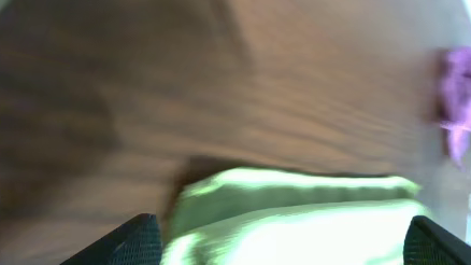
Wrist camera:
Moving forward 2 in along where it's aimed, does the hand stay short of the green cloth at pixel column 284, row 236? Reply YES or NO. YES.
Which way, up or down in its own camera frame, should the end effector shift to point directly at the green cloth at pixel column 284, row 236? Down.
